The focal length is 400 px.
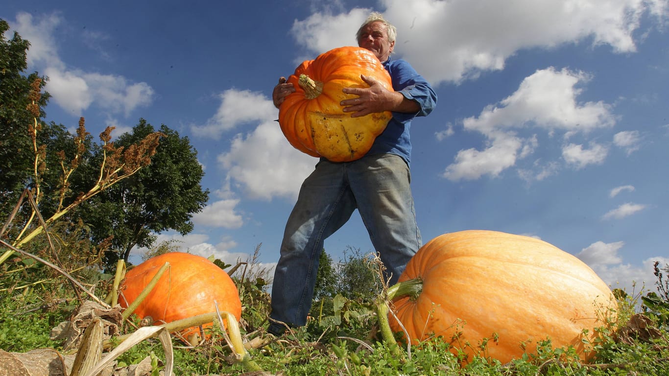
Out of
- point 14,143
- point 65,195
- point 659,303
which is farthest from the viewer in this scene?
point 14,143

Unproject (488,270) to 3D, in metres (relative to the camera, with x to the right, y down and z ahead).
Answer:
(0.78, 0.42, 2.03)

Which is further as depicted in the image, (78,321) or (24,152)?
(24,152)

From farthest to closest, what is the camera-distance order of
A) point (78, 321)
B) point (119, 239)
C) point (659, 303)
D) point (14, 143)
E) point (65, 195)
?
1. point (119, 239)
2. point (14, 143)
3. point (65, 195)
4. point (659, 303)
5. point (78, 321)

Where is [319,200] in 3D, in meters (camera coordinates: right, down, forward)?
(-0.13, 0.11, 3.47)

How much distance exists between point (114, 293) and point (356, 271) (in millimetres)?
13062

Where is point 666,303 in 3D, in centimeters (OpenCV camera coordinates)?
(186, 65, 222)

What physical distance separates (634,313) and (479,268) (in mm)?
725

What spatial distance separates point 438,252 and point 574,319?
726 mm

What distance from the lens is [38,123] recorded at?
281 cm

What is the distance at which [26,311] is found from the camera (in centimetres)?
243

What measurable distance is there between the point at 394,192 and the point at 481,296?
148 centimetres

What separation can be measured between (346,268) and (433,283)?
13105 mm

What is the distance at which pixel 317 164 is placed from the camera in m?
3.73

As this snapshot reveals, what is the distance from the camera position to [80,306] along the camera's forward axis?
1850 millimetres

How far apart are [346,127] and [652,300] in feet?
7.19

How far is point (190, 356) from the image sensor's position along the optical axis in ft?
6.32

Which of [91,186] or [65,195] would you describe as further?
[91,186]

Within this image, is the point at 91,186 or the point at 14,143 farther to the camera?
the point at 91,186

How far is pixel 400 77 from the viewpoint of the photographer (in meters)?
3.54

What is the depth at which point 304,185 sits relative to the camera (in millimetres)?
3627

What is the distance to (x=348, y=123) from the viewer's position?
3.02 m

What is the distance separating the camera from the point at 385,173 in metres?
3.34
